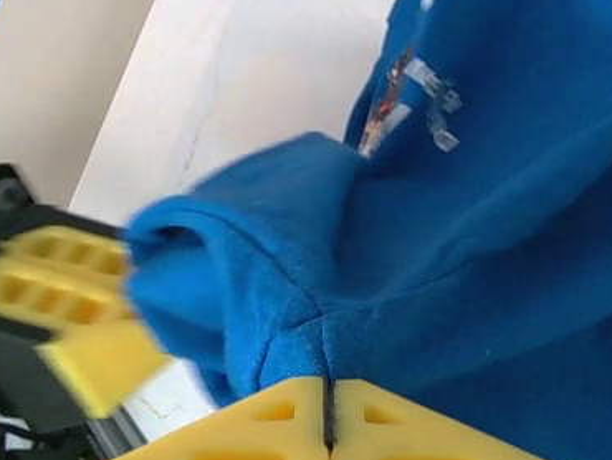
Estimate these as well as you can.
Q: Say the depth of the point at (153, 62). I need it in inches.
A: 25.6 in
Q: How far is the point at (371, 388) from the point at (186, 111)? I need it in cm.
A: 51.5 cm
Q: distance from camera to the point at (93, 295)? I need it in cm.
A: 19.8 cm
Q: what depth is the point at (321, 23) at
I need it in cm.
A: 46.2 cm
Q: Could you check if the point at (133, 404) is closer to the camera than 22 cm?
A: no
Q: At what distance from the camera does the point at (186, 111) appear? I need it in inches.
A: 22.6 in
